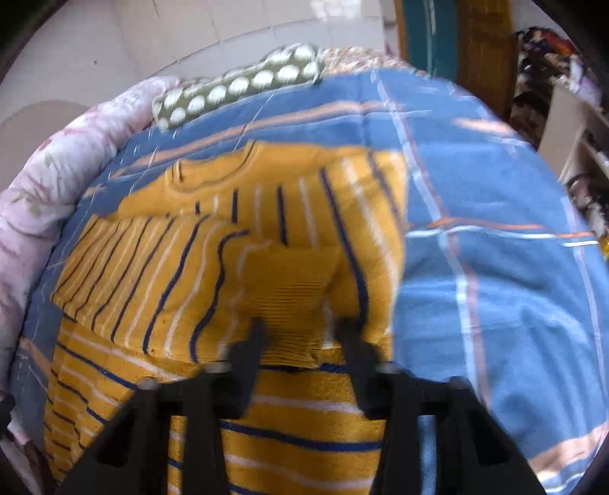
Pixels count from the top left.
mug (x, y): Not in view.
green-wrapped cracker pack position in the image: Not in this picture.
the sweater at column 190, row 267 distance from viewpoint (millimetres): 157
can see the green dotted pillow: Yep.
which nearer the spot at column 264, row 237 or the spot at column 353, row 447: spot at column 353, row 447
